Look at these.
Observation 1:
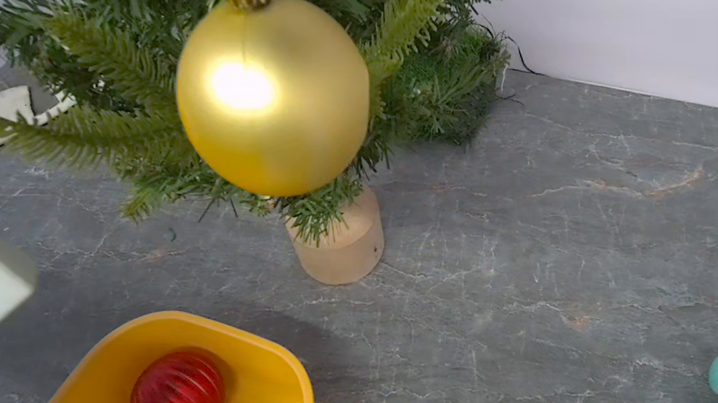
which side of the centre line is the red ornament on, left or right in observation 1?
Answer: left
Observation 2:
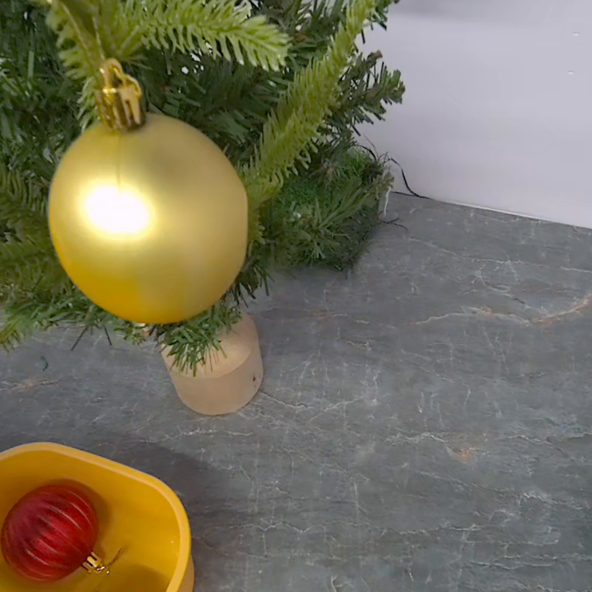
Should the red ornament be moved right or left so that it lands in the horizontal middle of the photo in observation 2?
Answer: right
